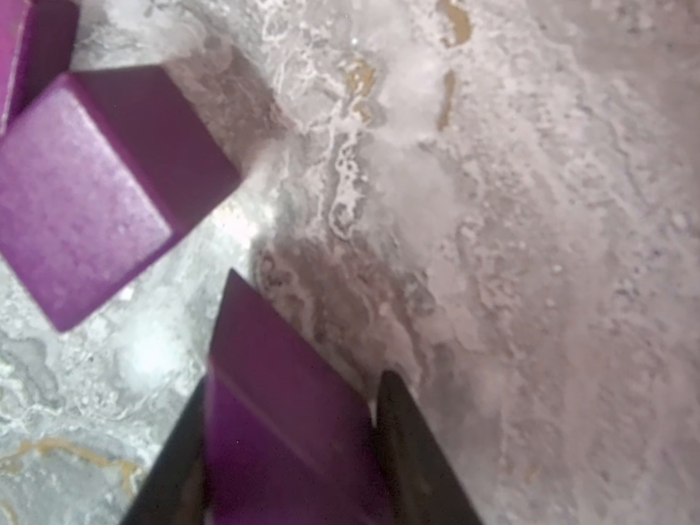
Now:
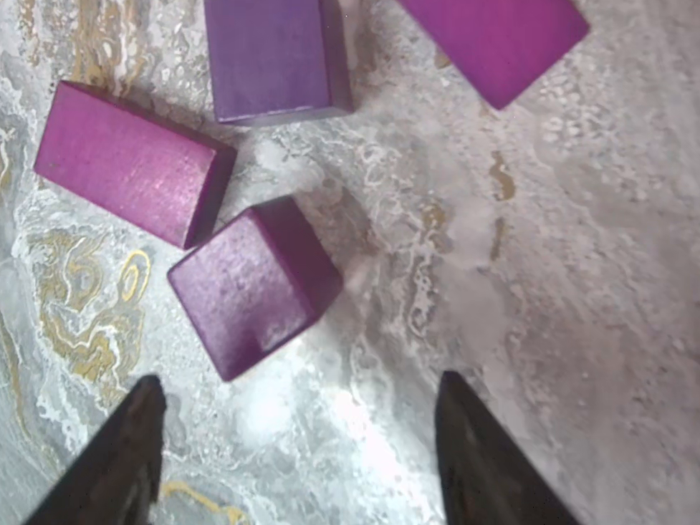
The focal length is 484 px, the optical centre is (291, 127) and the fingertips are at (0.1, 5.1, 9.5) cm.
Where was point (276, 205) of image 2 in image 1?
[124, 74]
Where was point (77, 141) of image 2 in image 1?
out of view
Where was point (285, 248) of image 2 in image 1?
[126, 133]
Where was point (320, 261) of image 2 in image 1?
[204, 151]
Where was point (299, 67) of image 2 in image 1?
out of view
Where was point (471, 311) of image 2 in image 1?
[412, 201]
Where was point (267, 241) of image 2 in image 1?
[97, 124]
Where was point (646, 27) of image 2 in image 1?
out of view
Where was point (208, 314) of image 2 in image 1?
[24, 238]
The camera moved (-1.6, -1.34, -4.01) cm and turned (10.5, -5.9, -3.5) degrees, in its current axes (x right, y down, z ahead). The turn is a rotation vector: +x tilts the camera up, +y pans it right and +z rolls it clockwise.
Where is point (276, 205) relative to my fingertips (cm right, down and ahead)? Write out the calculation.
Match in image 1: (124, 74)
Lens distortion: small
With the camera's turn undone = (124, 74) rotated by (-10.5, 5.9, 3.5) degrees = (180, 155)
Shift in x = 180 − 276 = -96 px
Pixels from centre = 180 − 291 = -111 px
Depth = (focal length × move right − pixels from centre × move ahead) / shift = (484 × (-1.6) − (-111) × (-4.01)) / (-96) = (-774.4 − 445.11) / (-96) = -1219.51 / (-96) = 12.7 cm
Right of the camera = (x − centre x) × depth / focal length = (276 − 291) × 12.7 / 484 = -0.4 cm
Down from the camera = (y − centre y) × depth / focal length = (205 − 127) × 12.7 / 484 = 2.0 cm
From the fingertips = (right, down, depth) − fingertips = (-0.4, 2.0, 12.7) − (0.1, 5.1, 9.5) = (-0.5, -3.1, 3.2) cm
Between the fingers? no
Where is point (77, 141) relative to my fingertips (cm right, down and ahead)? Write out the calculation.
Match in image 1: out of view, so can't triangulate
Depth by eye ≈ 14.8 cm
Right of the camera = (x − centre x) × depth / focal length = (77 − 291) × 14.8 / 484 = -6.5 cm
Down from the camera = (y − centre y) × depth / focal length = (141 − 127) × 14.8 / 484 = 0.4 cm
From the fingertips = (right, down, depth) − fingertips = (-6.5, 0.4, 14.8) − (0.1, 5.1, 9.5) = (-6.6, -4.7, 5.3) cm
Between the fingers? no
